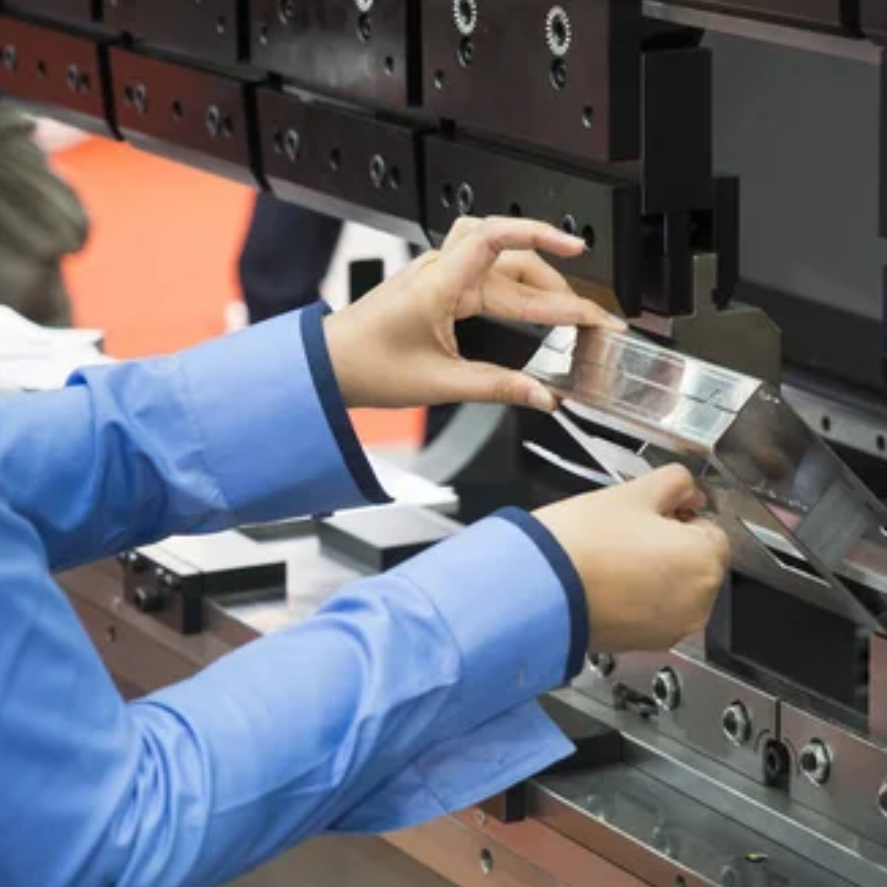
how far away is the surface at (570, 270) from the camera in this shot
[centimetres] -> approximately 268.5 centimetres
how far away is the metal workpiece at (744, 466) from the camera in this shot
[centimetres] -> approximately 241.7 centimetres
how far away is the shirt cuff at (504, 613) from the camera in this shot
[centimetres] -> approximately 227.0 centimetres
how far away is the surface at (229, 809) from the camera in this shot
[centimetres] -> approximately 219.2 centimetres
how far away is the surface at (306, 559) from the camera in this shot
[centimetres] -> approximately 324.6 centimetres
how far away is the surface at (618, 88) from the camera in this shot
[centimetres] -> approximately 258.7 centimetres
